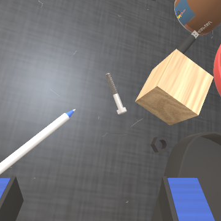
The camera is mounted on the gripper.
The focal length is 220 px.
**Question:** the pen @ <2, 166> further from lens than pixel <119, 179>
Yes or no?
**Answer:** no

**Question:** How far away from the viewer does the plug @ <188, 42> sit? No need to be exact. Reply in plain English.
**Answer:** In this image, the depth of the plug @ <188, 42> is roughly 27 cm.

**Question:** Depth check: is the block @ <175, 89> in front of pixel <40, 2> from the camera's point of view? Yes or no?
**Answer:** yes

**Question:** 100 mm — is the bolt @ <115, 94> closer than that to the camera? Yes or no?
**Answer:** no

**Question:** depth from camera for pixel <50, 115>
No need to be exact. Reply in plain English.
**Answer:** Looking through the camera, pixel <50, 115> is about 21 cm away.

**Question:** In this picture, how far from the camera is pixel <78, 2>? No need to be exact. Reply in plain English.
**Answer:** Measured from the camera, pixel <78, 2> is 25 cm away.

